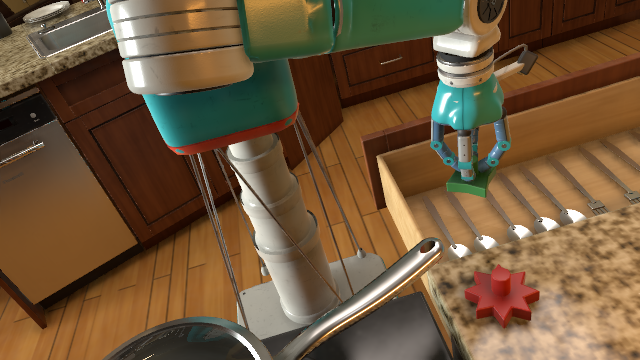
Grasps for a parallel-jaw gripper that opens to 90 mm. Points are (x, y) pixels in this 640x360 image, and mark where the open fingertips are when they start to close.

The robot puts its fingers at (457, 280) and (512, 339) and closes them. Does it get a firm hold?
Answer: Yes

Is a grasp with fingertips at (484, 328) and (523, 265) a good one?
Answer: Yes

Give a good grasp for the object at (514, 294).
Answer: [[463, 279], [543, 310]]

